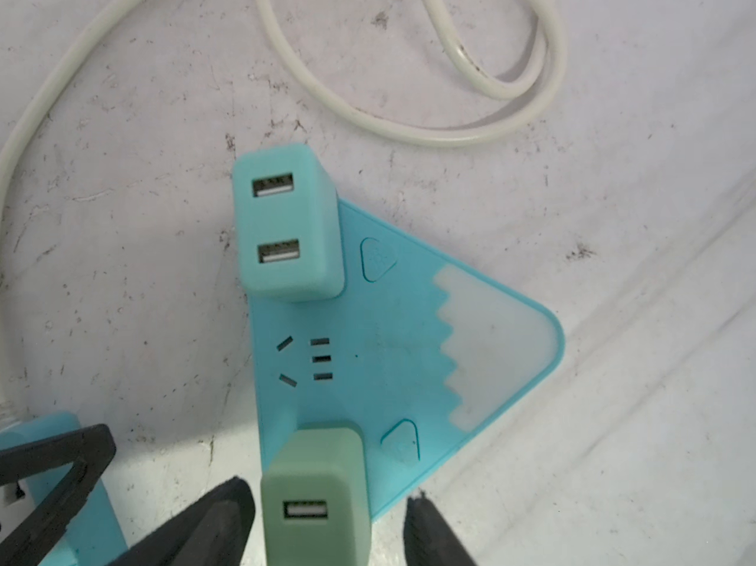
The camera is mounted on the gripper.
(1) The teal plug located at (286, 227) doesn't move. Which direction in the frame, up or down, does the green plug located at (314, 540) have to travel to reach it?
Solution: up
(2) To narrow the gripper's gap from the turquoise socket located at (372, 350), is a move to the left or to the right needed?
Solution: right
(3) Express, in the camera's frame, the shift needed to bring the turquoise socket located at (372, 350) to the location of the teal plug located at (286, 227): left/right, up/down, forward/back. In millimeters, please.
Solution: left by 29 mm, up by 38 mm, back by 39 mm
